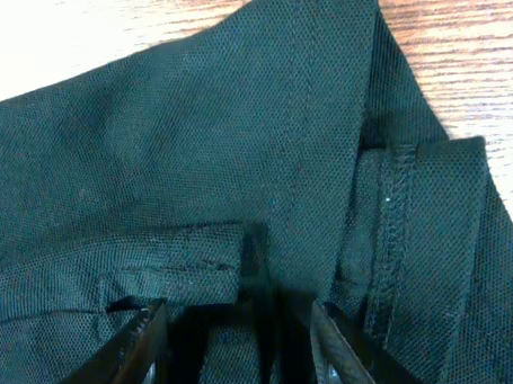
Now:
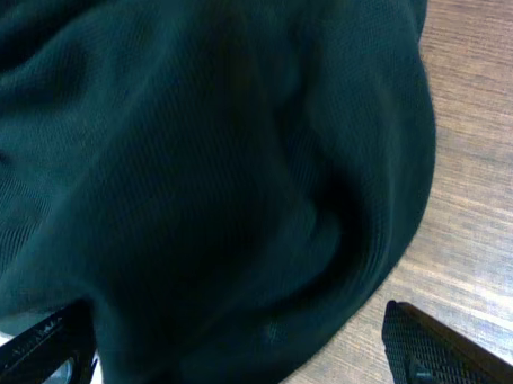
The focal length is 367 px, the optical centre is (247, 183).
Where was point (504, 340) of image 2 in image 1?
out of view
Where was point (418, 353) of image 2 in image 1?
on the gripper
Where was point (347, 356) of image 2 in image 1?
out of view
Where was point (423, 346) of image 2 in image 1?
on the gripper
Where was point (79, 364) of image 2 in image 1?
on the gripper
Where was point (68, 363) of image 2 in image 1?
on the gripper
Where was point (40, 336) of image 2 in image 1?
on the gripper
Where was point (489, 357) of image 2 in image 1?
on the gripper
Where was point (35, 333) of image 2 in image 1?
on the gripper
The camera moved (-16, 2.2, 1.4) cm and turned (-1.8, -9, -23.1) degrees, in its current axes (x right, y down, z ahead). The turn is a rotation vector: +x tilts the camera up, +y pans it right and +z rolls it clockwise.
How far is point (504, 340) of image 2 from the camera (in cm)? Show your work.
Match in image 1: out of view, so can't triangulate
Depth ≈ 12.4 cm
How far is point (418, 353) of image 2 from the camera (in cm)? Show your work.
Match in image 1: it moves with the camera, so can't triangulate
Depth ≈ 7.8 cm
